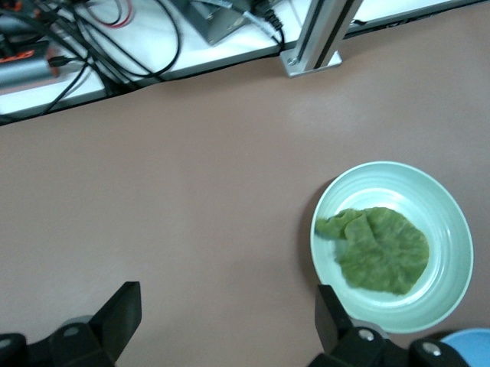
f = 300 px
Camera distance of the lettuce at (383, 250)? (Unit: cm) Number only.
35.5

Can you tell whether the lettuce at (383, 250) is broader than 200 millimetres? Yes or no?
No

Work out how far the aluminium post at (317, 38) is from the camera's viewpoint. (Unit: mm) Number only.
350

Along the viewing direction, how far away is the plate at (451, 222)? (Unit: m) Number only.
0.367

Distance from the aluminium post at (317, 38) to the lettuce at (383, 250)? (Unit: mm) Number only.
265

